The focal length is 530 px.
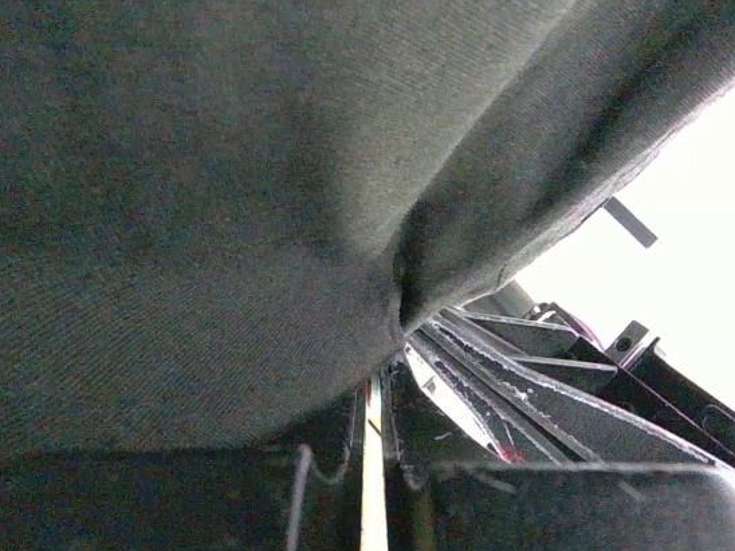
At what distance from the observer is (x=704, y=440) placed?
141 millimetres

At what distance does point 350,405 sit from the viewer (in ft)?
0.318

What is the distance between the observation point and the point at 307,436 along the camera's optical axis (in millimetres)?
83

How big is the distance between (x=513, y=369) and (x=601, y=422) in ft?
0.085

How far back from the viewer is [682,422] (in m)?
0.149

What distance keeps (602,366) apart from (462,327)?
54 mm

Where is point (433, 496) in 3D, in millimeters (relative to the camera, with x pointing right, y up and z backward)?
(4, -14, -34)

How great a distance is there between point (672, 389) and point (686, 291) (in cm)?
59.5

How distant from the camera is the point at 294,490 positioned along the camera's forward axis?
33mm

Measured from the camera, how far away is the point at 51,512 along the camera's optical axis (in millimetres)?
32

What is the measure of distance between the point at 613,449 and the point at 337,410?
0.268ft

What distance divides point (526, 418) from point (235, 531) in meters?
0.122

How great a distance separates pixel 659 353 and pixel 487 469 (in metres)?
0.190

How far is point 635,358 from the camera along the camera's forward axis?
18.4 centimetres

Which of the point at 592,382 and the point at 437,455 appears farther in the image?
the point at 592,382

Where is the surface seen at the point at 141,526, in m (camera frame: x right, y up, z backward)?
(-0.014, -0.015, -0.031)

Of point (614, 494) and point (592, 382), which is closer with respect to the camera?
point (614, 494)

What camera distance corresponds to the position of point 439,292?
146 millimetres

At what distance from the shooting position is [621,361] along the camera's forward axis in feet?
0.602

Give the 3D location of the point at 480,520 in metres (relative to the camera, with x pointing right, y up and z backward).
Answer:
(0.007, -0.015, -0.031)
